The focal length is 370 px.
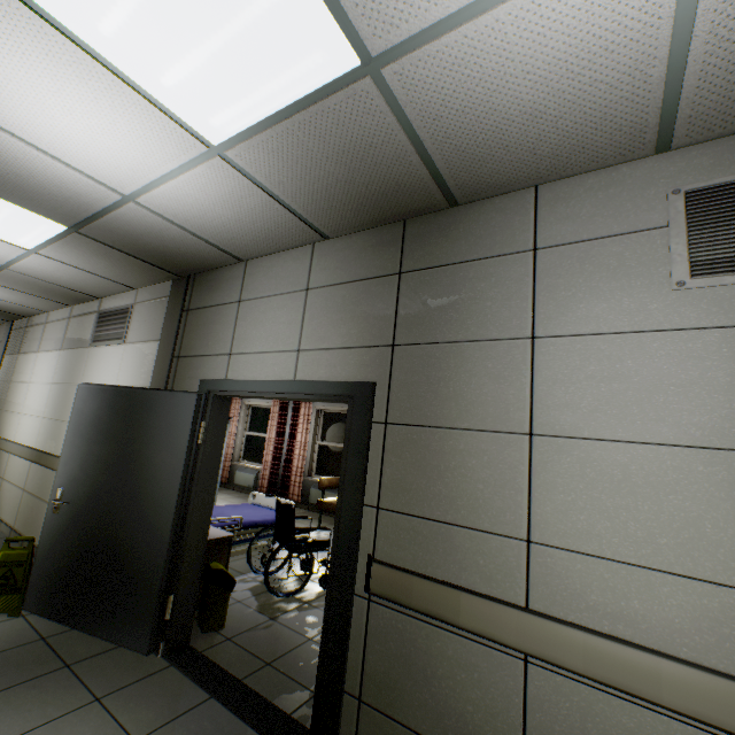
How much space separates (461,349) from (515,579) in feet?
3.77

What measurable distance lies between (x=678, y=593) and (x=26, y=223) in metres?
4.84

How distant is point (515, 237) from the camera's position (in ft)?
6.68

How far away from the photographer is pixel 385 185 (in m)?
2.14

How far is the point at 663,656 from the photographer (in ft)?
4.42

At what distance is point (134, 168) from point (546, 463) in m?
2.84

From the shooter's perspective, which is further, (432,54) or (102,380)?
(102,380)

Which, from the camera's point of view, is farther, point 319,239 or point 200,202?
point 319,239

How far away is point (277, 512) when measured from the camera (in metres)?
4.69

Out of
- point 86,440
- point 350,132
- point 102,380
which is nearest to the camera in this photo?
point 350,132

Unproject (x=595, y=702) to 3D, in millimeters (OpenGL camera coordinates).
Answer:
(903, -1326, -1456)

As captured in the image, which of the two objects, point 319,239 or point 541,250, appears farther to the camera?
point 319,239

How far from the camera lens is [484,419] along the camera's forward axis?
192 centimetres

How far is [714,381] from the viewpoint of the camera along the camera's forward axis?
1464 mm

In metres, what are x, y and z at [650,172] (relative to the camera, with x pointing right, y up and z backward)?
(1.34, 0.92, -1.74)

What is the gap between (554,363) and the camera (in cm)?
179

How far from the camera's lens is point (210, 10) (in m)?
1.32

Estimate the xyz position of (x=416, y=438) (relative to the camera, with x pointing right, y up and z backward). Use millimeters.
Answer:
(279, -404, -2104)

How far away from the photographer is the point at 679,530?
56.3 inches

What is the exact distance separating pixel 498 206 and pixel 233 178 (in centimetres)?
159

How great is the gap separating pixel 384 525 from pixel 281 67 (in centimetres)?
226

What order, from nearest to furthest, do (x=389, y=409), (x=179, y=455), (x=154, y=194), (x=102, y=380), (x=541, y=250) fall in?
1. (x=541, y=250)
2. (x=389, y=409)
3. (x=154, y=194)
4. (x=179, y=455)
5. (x=102, y=380)

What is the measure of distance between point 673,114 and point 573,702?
2457 millimetres
